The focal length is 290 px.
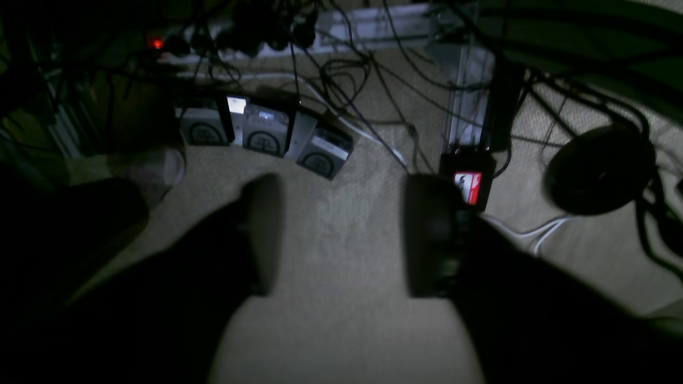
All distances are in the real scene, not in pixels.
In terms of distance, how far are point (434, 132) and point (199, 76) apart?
0.510 metres

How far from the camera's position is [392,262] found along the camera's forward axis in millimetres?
807

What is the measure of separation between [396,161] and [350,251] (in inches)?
11.56

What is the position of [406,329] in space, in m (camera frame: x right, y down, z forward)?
(0.195, 0.441, 0.948)

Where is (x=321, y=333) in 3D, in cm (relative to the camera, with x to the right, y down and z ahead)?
(-9.0, 48.1, 101.0)

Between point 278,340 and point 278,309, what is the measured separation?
0.177 m

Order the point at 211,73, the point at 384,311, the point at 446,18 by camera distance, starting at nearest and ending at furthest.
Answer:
the point at 446,18, the point at 211,73, the point at 384,311

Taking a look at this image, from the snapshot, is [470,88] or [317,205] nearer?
[470,88]

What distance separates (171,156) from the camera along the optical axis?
72.3 cm

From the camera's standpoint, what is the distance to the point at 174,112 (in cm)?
66.9

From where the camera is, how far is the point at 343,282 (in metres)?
0.867

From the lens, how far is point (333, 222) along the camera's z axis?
0.758 metres

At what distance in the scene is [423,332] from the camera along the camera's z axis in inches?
37.24

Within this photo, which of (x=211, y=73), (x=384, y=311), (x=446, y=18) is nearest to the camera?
(x=446, y=18)

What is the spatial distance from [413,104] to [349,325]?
73.9 centimetres

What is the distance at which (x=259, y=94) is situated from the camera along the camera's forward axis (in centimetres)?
62.0

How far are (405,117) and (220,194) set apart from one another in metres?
0.526

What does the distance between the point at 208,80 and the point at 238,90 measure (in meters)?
0.067

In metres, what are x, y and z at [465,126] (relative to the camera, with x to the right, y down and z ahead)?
(0.208, -0.121, 0.511)

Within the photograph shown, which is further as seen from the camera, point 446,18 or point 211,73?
point 211,73

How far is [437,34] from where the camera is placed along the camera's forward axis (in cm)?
45.9

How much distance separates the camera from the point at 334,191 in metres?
0.711
